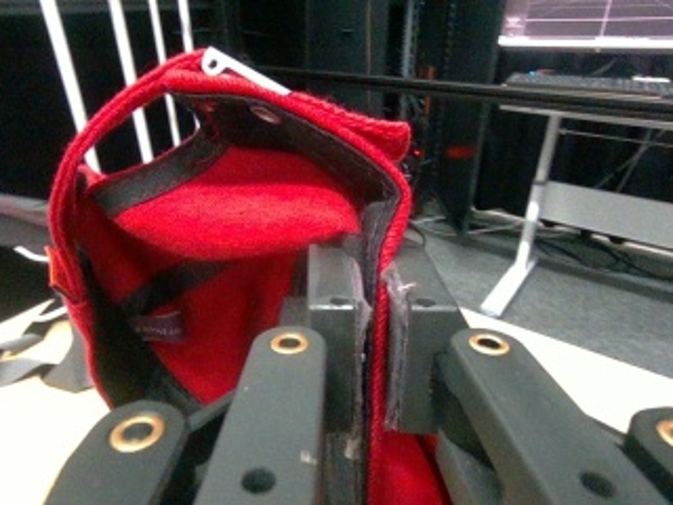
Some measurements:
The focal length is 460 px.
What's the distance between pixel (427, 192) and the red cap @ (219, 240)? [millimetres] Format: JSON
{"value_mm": 2259}
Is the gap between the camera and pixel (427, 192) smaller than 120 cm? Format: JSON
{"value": false}
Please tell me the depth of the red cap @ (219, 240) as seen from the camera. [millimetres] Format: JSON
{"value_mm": 126}
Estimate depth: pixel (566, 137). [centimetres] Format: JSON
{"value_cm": 189.5}
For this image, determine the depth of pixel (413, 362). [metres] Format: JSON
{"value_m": 0.080}
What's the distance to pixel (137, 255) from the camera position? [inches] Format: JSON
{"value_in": 6.2}
